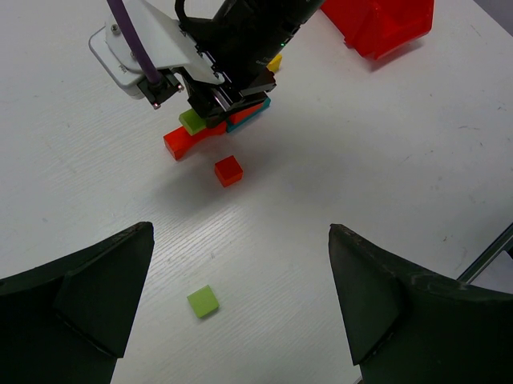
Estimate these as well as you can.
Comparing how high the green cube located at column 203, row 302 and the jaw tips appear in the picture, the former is lower.
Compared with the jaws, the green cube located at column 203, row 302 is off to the left.
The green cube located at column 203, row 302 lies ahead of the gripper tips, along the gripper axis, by 4.0 centimeters.
